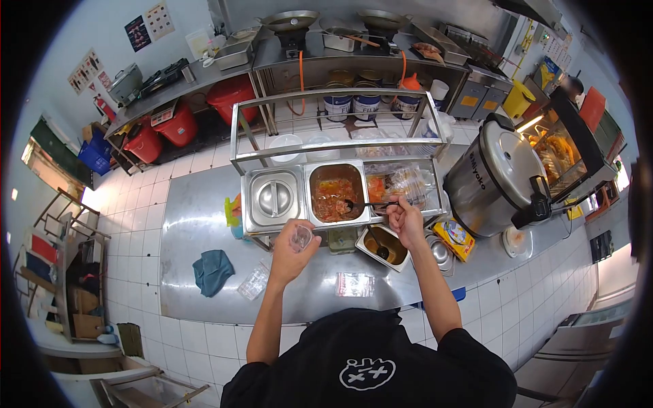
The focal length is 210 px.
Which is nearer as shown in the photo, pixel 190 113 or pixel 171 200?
pixel 171 200

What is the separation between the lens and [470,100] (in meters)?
1.72

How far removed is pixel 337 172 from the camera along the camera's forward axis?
2.173 ft

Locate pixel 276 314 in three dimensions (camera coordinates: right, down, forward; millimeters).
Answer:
(-103, 222, 390)

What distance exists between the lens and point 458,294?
0.92m

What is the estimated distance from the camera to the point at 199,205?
82.1 centimetres

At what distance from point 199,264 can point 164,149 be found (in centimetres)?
206.0

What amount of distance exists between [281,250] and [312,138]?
545mm

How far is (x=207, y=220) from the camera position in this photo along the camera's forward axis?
2.617 feet

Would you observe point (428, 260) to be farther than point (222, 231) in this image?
No

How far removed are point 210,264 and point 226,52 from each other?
5.569ft

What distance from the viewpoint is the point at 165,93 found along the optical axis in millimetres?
1463

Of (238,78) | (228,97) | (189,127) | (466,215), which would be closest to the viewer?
(466,215)

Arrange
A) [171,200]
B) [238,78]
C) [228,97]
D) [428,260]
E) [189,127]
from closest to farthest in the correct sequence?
1. [428,260]
2. [171,200]
3. [238,78]
4. [228,97]
5. [189,127]

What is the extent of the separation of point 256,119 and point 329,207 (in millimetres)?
1720

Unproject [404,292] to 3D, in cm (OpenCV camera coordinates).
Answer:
(64.4, 67.7, 151.4)

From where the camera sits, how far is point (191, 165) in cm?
201.2

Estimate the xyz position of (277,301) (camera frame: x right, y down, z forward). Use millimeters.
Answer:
(-97, 187, 387)

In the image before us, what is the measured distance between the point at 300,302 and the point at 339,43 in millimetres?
1756

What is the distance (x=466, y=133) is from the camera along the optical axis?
2.14m

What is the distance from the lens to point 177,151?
1977 millimetres

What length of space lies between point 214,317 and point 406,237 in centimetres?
73.6
